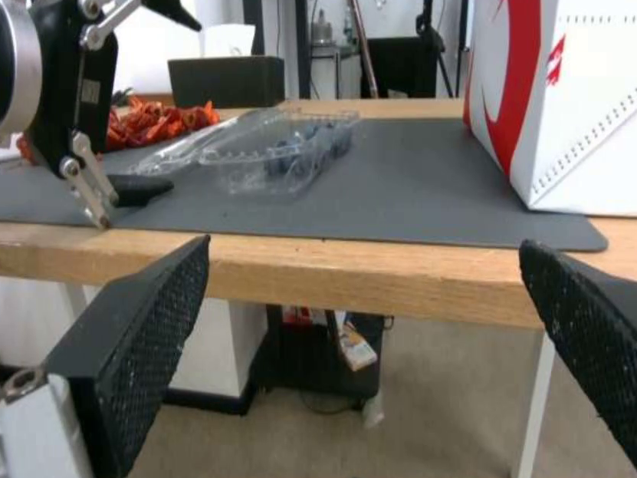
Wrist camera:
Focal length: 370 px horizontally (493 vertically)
Prompt: what depth is the point at (285,419) at
Response: 48.7 in

Prompt: In the actual world, the point at (232,337) is how far from the point at (113,455)?
Response: 45.1 in

Prompt: Looking at this photo, what's the depth of the point at (113,455)?
Response: 2.9 in

Prompt: Tell me if the point at (66,18) is beyond 6.2 in from the camera. Return a boolean.
Response: True

Prompt: Depth of the point at (369,171) from the viewer?
Response: 14.4 in

Prompt: Which lies at the greater depth: the point at (553,230) or the point at (232,337)?
Response: The point at (232,337)

Prompt: How much distance lies between the point at (553,230) and the point at (285,419), point to point?
Response: 44.4 in

Prompt: Compute the depth of the point at (15,107) in camera coordinates.
Response: 8.0 in

